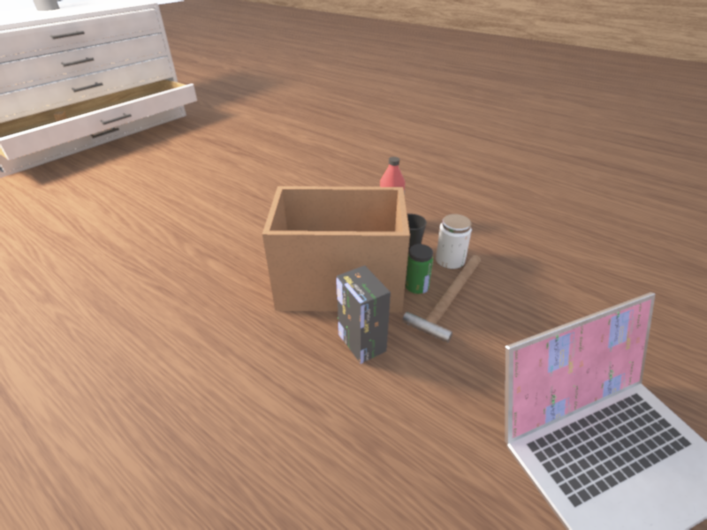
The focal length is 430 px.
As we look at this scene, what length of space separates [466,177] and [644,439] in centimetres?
99.9

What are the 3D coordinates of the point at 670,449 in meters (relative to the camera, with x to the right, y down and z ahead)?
(0.541, 0.315, 0.730)

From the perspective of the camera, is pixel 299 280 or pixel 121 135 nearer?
pixel 299 280

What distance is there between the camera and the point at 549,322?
0.98m

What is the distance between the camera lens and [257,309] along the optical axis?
1013 mm

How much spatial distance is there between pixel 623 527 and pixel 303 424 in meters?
0.53

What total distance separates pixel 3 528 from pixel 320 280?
2.160ft

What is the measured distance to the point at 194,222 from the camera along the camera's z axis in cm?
130.5

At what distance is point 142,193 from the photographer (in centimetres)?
144.0

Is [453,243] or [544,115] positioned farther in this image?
[544,115]

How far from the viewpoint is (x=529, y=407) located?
2.395ft

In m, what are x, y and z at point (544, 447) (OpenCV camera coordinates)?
(0.329, 0.314, 0.735)

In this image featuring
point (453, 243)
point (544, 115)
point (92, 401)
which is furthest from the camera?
point (544, 115)

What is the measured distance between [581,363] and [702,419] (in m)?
0.27

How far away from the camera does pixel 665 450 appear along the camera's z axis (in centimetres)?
72.9

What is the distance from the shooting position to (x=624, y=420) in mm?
772

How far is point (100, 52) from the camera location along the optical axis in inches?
63.71
